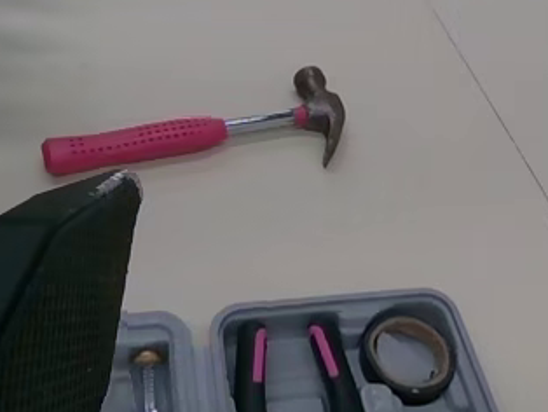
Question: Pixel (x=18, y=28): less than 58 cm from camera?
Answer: Yes

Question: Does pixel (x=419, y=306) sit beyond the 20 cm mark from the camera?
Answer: Yes

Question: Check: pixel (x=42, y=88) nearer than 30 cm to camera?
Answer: No

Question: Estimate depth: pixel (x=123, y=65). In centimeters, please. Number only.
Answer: 42.9

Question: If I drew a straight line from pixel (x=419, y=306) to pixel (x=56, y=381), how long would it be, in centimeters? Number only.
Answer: 26.7

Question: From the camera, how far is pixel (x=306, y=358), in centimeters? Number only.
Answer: 30.7

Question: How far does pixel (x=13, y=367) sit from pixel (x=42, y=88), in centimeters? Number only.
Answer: 37.2

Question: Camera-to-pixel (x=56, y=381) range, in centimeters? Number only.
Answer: 7.3

